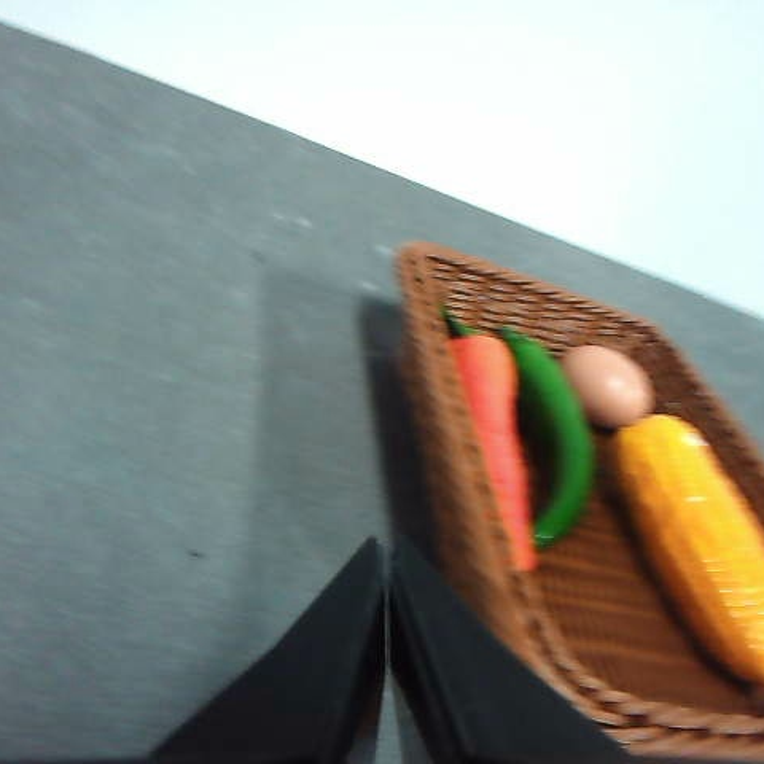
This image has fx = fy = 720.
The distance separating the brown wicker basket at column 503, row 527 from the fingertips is 12.3cm.
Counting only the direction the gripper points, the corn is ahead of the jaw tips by 16.6cm.
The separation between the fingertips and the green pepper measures 25.8cm.
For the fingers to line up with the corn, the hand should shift 13.9cm to the right.
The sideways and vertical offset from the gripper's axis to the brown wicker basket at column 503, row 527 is 3.7cm to the right and 5.8cm down.
